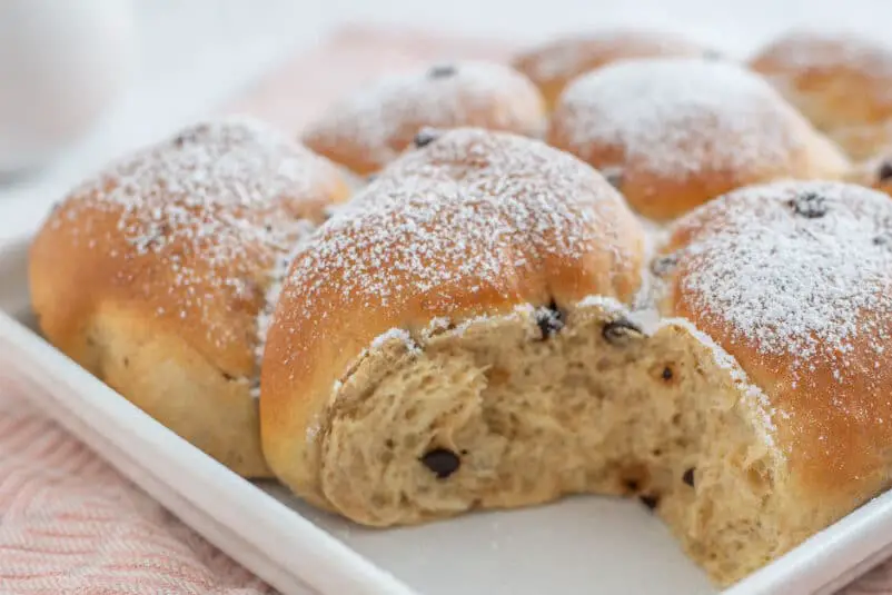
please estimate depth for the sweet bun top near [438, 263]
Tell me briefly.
Depth: 0.327 m.
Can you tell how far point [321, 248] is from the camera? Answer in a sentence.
Point [321, 248] sits about 0.337 m away.
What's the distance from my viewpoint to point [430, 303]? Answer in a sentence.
It's 0.323 m away.
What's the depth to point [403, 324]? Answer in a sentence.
The camera is 0.323 m from point [403, 324].
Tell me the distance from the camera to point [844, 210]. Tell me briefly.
Estimated at 0.348 m.
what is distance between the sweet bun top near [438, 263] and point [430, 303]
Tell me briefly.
Roughly 0.009 m.
